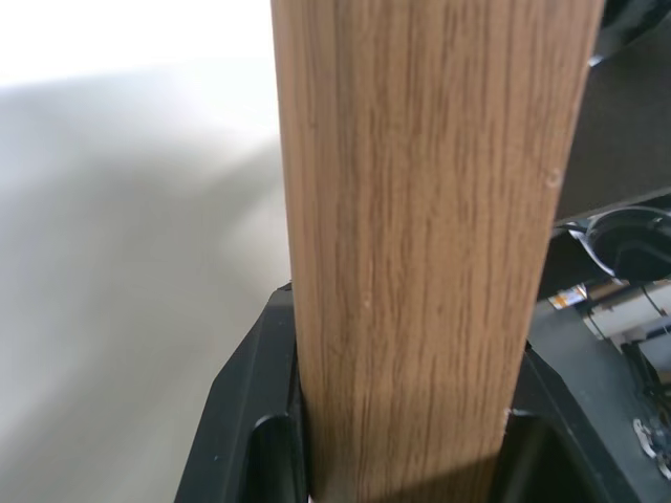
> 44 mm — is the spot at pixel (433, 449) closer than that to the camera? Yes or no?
No.
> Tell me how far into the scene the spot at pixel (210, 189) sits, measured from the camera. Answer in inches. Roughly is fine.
Around 8 in.
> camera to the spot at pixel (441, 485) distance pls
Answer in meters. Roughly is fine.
Around 0.06 m.
